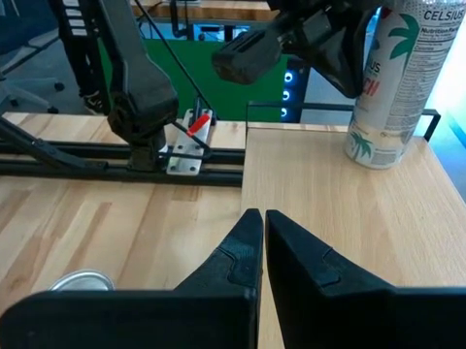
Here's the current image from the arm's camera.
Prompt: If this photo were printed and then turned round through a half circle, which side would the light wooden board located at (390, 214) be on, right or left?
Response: Left.

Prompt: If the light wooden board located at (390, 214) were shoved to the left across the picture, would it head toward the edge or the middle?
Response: The middle.

